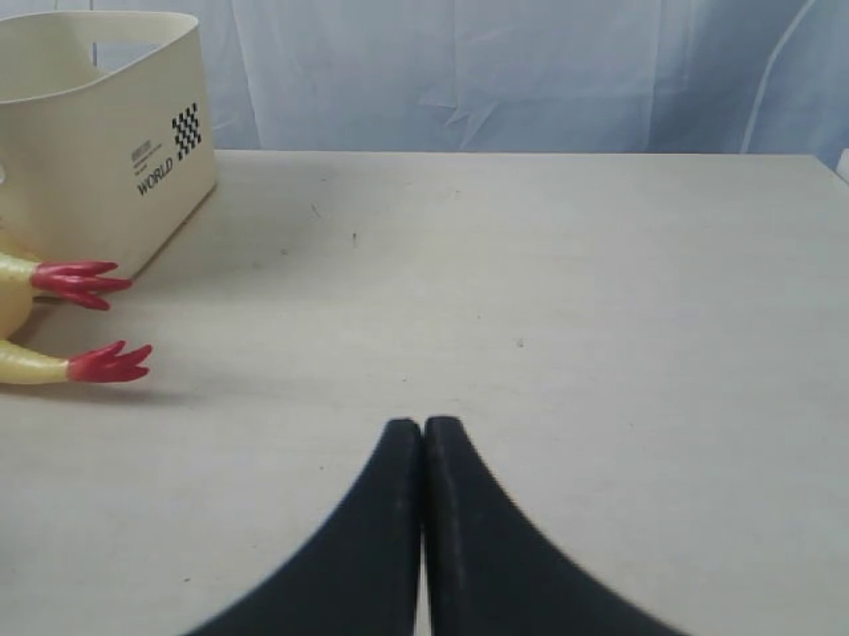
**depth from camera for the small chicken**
It's 350 millimetres away.

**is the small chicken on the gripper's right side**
No.

